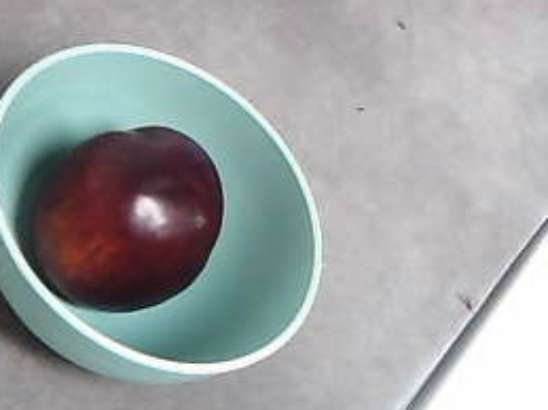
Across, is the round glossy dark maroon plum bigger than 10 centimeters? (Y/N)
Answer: N
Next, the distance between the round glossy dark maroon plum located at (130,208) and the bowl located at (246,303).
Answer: 6.3 centimeters
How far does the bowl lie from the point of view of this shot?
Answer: 34.5 centimeters
